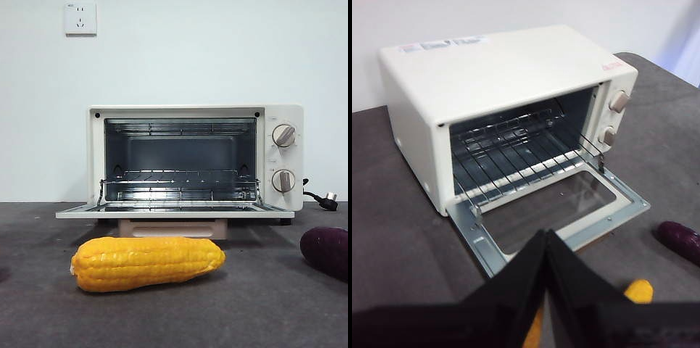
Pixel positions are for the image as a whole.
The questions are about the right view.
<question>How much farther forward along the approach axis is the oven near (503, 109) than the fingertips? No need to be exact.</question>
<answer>33 centimetres.</answer>
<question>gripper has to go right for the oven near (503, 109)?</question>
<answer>No.</answer>
